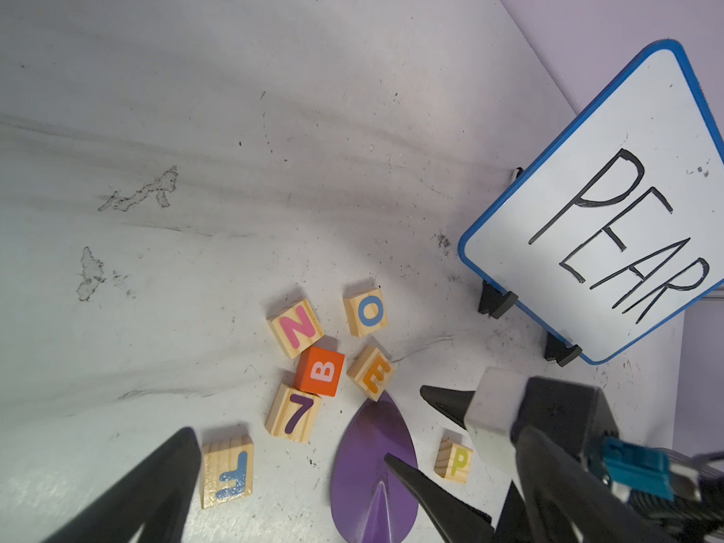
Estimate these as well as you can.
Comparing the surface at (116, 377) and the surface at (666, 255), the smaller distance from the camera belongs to the surface at (116, 377).
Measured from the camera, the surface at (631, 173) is 27.6 centimetres away.
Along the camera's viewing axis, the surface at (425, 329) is 30.3 centimetres out.
